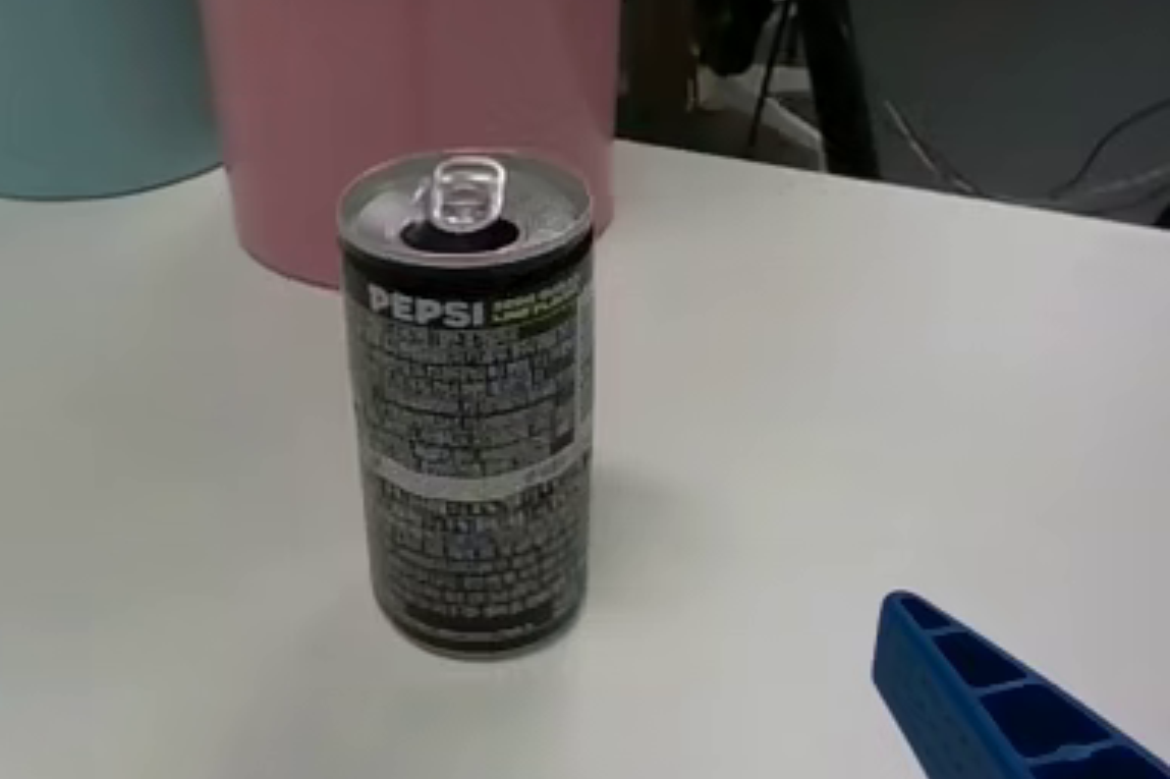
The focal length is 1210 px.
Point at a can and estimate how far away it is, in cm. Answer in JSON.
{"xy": [471, 410], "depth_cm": 23.7}
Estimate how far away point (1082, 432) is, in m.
0.333
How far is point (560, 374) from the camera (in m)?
0.241
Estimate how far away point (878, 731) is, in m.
0.247
